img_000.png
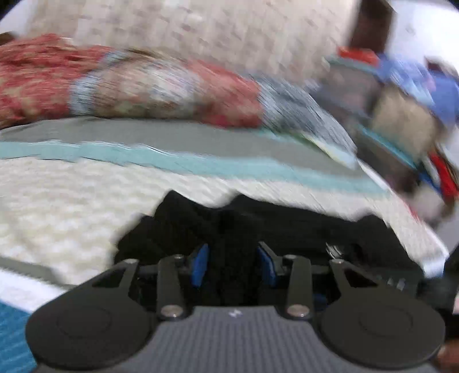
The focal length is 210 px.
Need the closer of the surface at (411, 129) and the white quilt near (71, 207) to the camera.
white quilt near (71, 207)
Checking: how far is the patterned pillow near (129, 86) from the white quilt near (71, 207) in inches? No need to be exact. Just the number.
18
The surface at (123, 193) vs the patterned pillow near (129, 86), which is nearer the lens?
surface at (123, 193)
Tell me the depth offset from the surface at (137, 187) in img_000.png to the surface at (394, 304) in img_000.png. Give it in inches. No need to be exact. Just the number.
-11
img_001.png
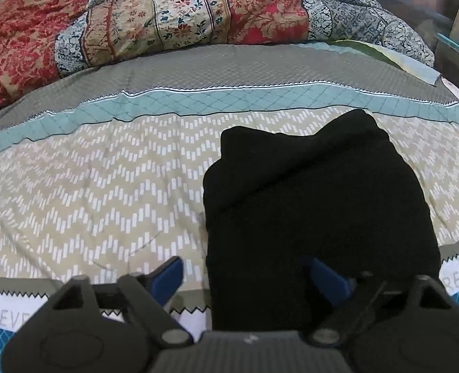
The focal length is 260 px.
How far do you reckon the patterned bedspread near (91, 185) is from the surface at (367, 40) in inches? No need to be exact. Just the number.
32
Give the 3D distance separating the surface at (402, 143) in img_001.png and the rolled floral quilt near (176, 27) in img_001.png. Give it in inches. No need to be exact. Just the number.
21
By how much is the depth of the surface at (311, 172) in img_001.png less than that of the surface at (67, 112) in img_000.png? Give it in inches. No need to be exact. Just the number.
11
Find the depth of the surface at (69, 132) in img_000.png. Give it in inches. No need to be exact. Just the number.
17
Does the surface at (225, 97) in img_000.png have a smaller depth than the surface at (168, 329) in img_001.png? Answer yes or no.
no
